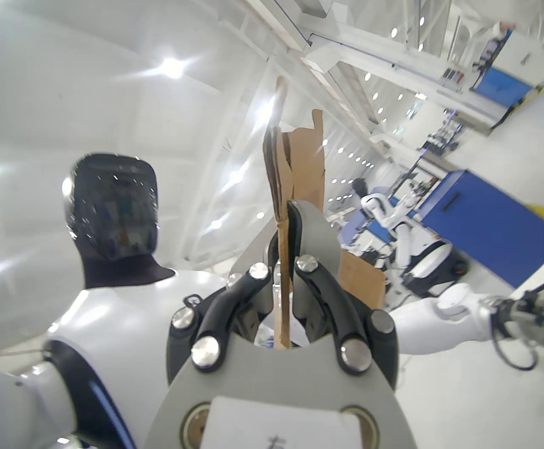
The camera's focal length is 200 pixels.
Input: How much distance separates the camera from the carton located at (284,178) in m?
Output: 0.11
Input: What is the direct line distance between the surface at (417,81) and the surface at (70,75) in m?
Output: 6.32
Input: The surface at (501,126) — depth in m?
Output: 4.04
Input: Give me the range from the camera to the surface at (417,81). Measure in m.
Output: 4.53
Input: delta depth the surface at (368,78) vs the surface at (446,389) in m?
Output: 4.96
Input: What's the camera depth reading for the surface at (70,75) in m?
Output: 2.17
